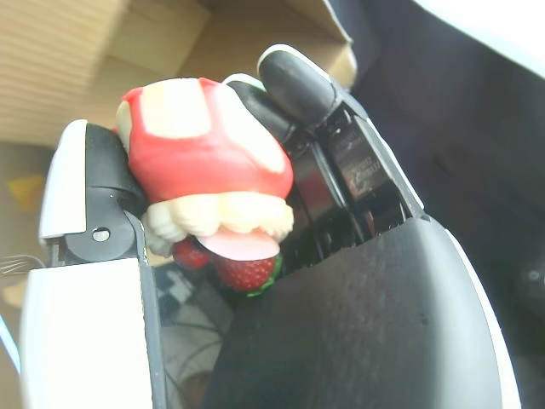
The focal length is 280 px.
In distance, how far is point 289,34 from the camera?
0.275 metres

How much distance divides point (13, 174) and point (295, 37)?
321 mm

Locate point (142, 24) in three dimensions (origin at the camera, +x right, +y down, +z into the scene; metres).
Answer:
(-0.149, -0.194, 0.278)

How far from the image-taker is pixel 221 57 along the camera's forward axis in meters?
0.315

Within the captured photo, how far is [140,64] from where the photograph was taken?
30.4cm

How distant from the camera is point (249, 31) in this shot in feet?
0.973

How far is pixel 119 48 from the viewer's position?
280 millimetres

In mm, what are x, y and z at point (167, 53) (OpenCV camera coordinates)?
(-141, -186, 316)

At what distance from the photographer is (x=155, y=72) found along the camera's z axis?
32.1 cm

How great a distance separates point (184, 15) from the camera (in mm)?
300

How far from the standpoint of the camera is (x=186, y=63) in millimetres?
336

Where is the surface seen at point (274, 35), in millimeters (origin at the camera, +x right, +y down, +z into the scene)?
(-17, -184, 283)

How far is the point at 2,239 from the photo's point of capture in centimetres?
32.7
